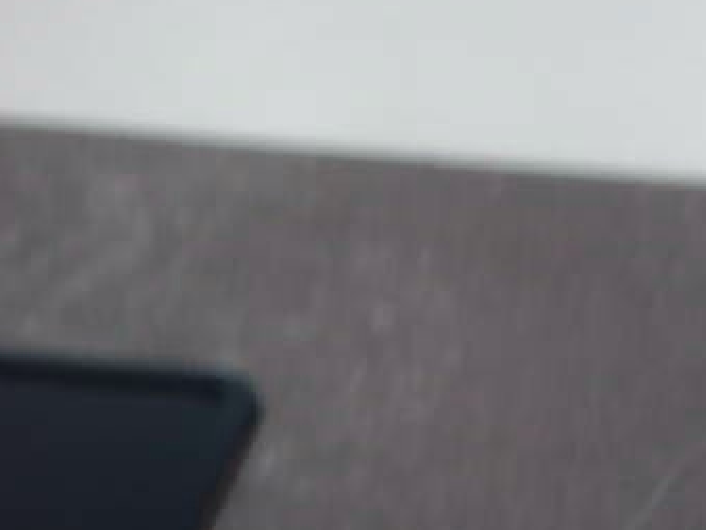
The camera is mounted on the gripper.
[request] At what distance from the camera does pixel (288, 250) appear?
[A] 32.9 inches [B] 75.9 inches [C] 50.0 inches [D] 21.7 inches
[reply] D
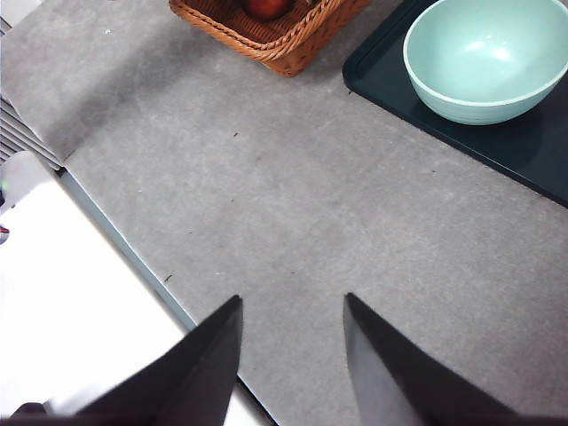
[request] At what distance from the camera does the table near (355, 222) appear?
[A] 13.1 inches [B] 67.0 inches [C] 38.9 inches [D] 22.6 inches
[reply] A
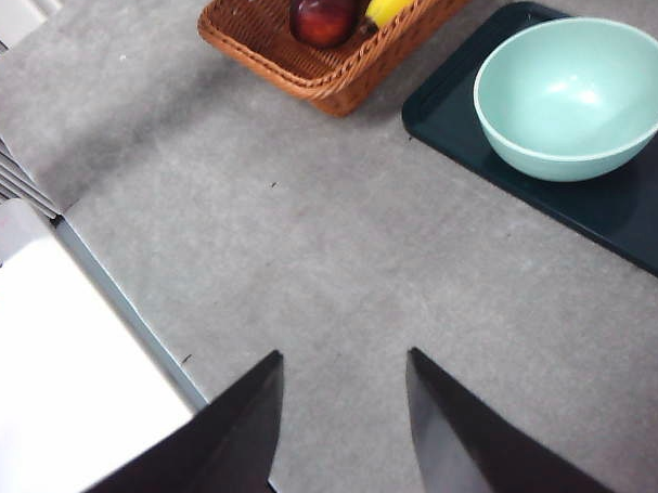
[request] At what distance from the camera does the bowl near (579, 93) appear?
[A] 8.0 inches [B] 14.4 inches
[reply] B
